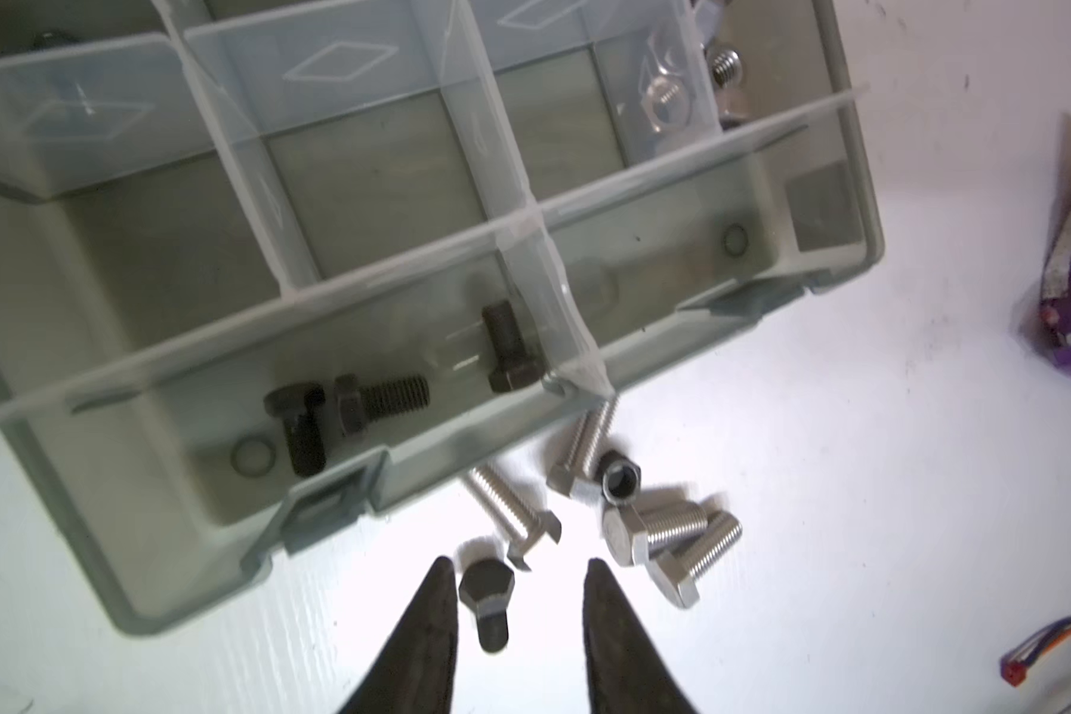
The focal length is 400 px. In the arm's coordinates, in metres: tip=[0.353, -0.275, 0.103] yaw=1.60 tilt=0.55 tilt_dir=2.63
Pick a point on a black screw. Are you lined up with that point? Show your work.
Black screw: pixel (487, 602)
Spot straight below the gripper: (467, 480)
Offset right in the picture ≈ 0.007 m
Offset up in the picture ≈ -0.044 m
Picture right, in the arm's axes = (cos(yaw), sin(yaw)) = (cos(1.60), sin(1.60)) = (-0.029, 1.000)
Picture up, in the arm's axes = (-sin(yaw), cos(yaw)) = (-1.000, -0.029)
Move = offset right × picture right + offset up × picture up = 0.007 × (-0.029, 1.000) + (-0.044) × (-1.000, -0.029) = (0.044, 0.008) m
Goal = tip + move = (0.353, -0.275) + (0.044, 0.008) = (0.397, -0.267) m
Length of the move = √(0.044² + 0.008²) = 0.045 m
Lined up (within 0.02 m)? 0.045 ≥ 0.02, so no
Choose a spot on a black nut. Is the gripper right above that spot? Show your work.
Black nut: pixel (620, 481)
Spot straight below the gripper: (467, 480)
Offset right in the picture ≈ 0.076 m
Offset up in the picture ≈ -0.008 m
Picture right, in the arm's axes = (cos(yaw), sin(yaw)) = (cos(1.60), sin(1.60)) = (-0.029, 1.000)
Picture up, in the arm's axes = (-sin(yaw), cos(yaw)) = (-1.000, -0.029)
Move = offset right × picture right + offset up × picture up = 0.076 × (-0.029, 1.000) + (-0.008) × (-1.000, -0.029) = (0.006, 0.076) m
Goal = tip + move = (0.353, -0.275) + (0.006, 0.076) = (0.359, -0.199) m
Length of the move = √(0.006² + 0.076²) = 0.076 m
Lined up (within 0.02 m)? 0.076 ≥ 0.02, so no
